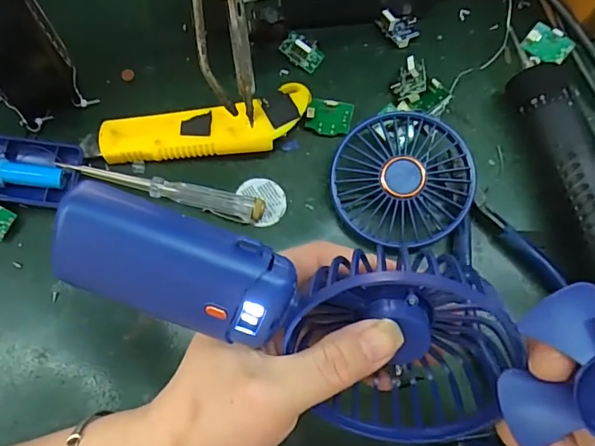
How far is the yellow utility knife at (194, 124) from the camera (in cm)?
32.4
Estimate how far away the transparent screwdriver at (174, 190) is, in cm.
31.7
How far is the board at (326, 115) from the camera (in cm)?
32.9
